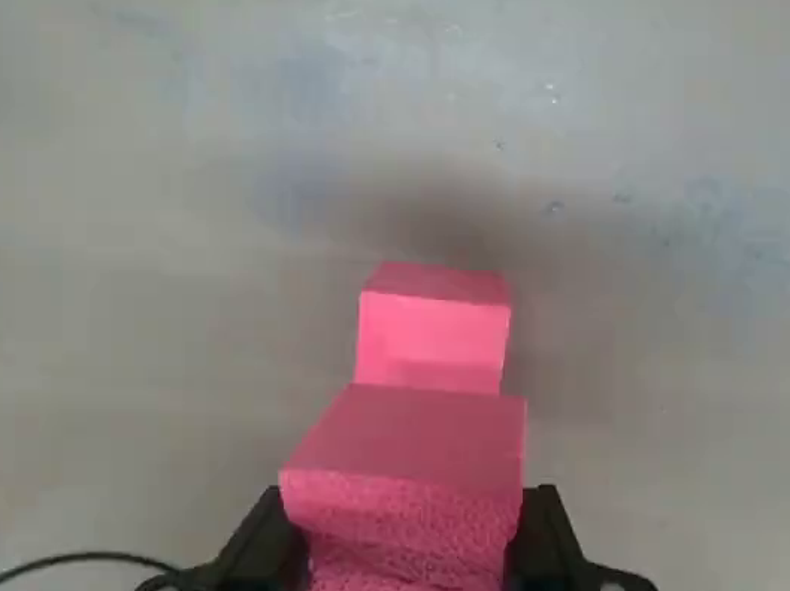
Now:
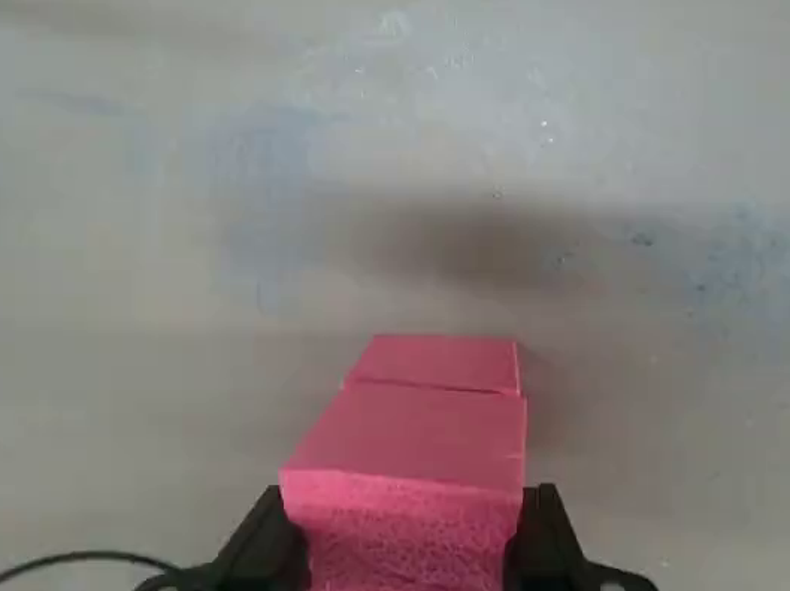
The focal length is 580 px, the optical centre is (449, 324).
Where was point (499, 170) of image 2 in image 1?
[503, 126]
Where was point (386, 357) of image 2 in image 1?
[391, 282]
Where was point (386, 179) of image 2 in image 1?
[401, 124]
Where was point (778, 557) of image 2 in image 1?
[710, 487]
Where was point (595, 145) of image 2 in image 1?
[589, 111]
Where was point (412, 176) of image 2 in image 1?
[426, 124]
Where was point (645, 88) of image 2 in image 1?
[637, 65]
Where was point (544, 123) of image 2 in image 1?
[547, 87]
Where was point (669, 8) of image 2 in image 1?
out of view
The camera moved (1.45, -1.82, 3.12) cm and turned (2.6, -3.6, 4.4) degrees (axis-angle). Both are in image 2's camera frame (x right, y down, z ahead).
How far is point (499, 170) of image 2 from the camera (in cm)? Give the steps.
In image 1: (503, 126)
Lens distortion: small
Corrected for the turn = (503, 126) rotated by (-2.6, 3.6, -4.4) degrees = (525, 149)
Shift in x = 525 - 499 = 26 px
Pixels from centre = 525 - 449 = 76 px
Depth = (focal length · move right - pixels from centre · move ahead) / shift = (580 · 1.45 - 76 · 3.12) / 26 = (841 - 237.12) / 26 = 603.88 / 26 = 23.2 cm
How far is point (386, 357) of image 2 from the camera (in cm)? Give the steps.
In image 1: (391, 282)
Lens distortion: small
Corrected for the turn = (391, 282) rotated by (-2.6, 3.6, -4.4) degrees = (426, 312)
Shift in y = 312 - 357 = -45 px
Pixels from centre = 312 - 324 = -12 px
Depth = (focal length · move down - pixels from centre · move ahead) / shift = (580 · (-1.82) - (-12) · 3.12) / (-45) = (-1055.6 - (-37.44)) / (-45) = -1018.16 / (-45) = 22.6 cm
